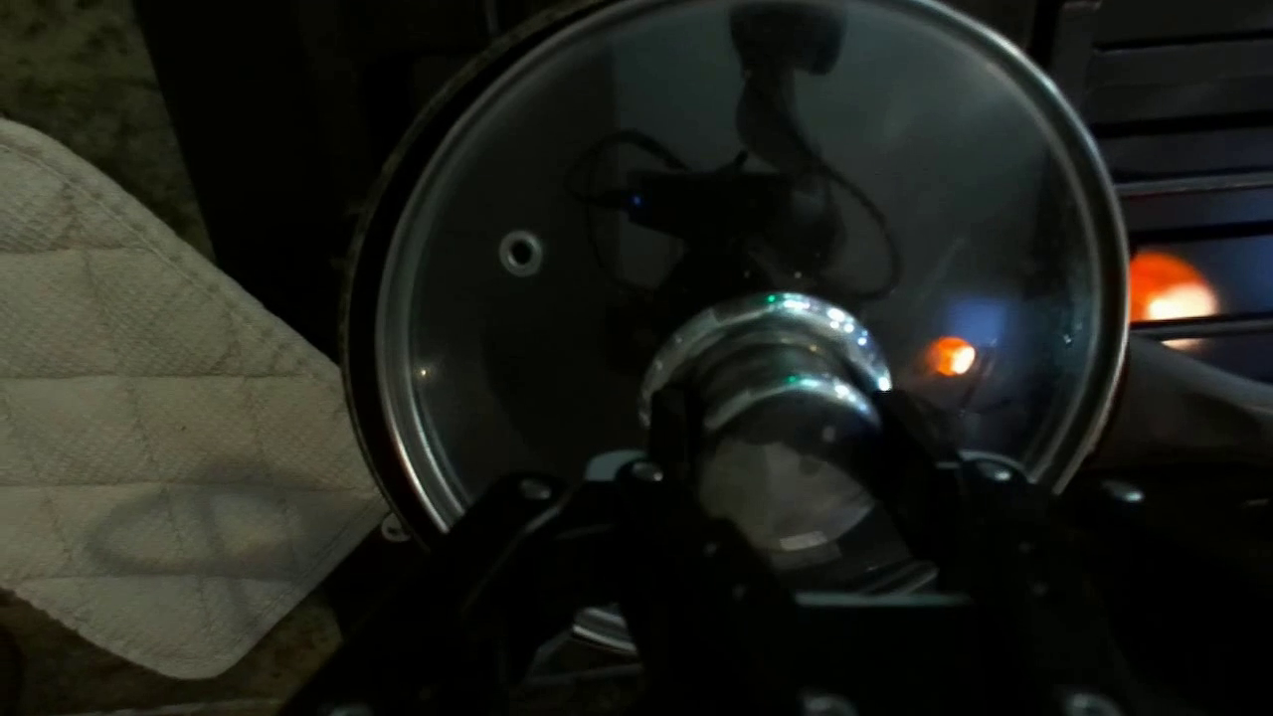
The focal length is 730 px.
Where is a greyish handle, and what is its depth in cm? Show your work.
Location: (1194, 393)
Endpoints: (1181, 352), (1181, 458)
Span in the image = 458 − 352 = 106 px
Physical span ≈ 3.1 cm
Distance = focal length × physical span / span in the image = 730 × 3.1 / 106 = 21.3 cm
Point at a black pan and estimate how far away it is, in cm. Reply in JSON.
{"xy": [361, 309], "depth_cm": 17.6}
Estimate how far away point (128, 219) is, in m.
0.26
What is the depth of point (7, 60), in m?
0.24
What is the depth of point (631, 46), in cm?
15.6
